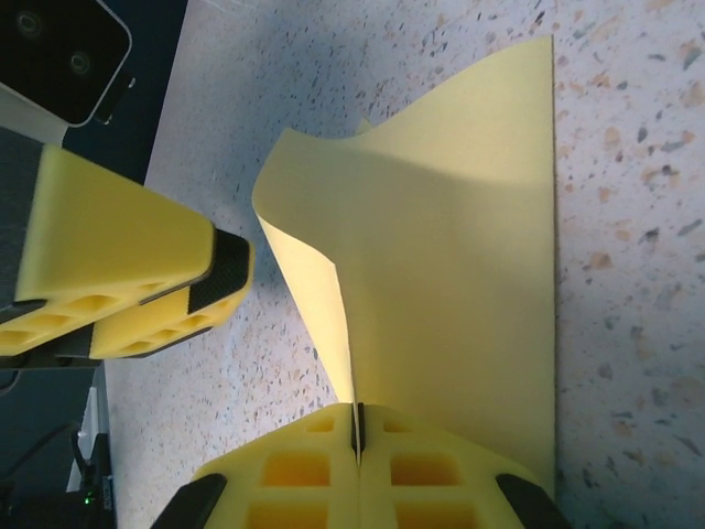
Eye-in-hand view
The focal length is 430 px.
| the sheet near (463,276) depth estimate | 9.8 centimetres |
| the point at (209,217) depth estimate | 28.9 centimetres |
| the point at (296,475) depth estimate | 7.2 centimetres |
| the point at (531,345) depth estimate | 8.3 centimetres |
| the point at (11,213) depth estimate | 9.1 centimetres |
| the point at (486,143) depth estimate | 10.0 centimetres |
